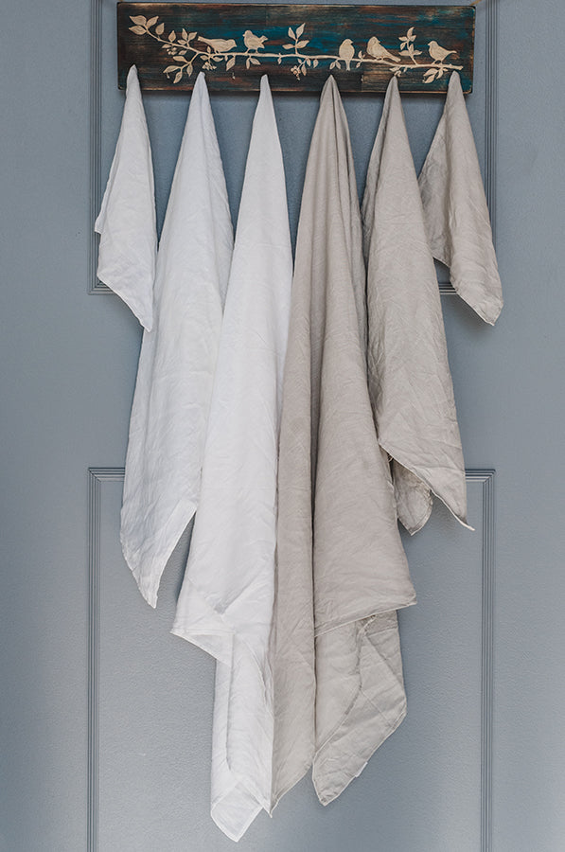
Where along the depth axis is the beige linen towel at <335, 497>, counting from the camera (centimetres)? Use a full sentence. By my estimate, the beige linen towel at <335, 497> is 114.1 centimeters from the camera.
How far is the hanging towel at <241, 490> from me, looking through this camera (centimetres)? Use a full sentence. The range from the camera to the hanging towel at <241, 490> is 116.2 centimeters.
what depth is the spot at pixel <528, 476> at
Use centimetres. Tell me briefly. The depth of the spot at pixel <528, 476> is 129.2 centimeters.
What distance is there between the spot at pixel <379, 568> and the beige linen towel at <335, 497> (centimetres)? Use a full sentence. The spot at pixel <379, 568> and the beige linen towel at <335, 497> are 10.2 centimeters apart.
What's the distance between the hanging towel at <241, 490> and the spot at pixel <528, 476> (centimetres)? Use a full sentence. The straight-line distance between the hanging towel at <241, 490> and the spot at pixel <528, 476> is 41.5 centimeters.
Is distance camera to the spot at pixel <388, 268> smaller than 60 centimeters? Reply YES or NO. NO
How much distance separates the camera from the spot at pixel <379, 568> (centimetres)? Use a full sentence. The z-distance from the camera to the spot at pixel <379, 568> is 111.6 centimeters.
